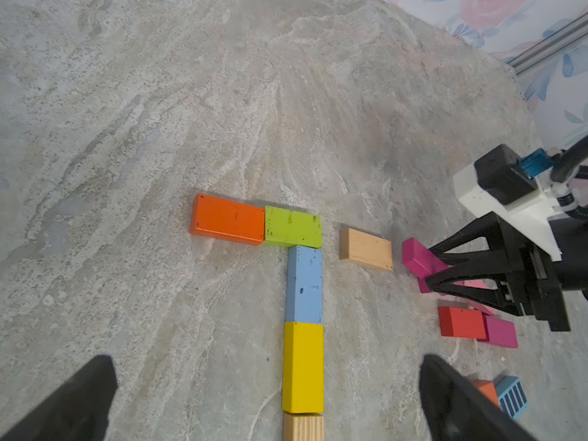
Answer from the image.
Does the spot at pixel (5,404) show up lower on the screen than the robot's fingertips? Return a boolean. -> true
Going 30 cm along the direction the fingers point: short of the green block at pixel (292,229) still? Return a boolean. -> false
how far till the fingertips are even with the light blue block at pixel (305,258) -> approx. 16.3 cm
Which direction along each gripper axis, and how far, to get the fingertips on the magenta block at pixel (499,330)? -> right by 27.5 cm, down by 22.6 cm, forward by 20.3 cm
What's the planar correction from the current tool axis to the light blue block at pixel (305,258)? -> right by 3.3 cm, down by 9.4 cm
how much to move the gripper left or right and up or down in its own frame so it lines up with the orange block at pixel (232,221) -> left by 2.9 cm, down by 5.4 cm
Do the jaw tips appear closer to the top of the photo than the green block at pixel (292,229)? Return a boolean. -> false
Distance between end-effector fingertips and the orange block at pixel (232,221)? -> approx. 17.0 cm
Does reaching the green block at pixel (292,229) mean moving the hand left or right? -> right
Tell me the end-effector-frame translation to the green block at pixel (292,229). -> right by 2.2 cm, down by 7.4 cm, forward by 17.6 cm
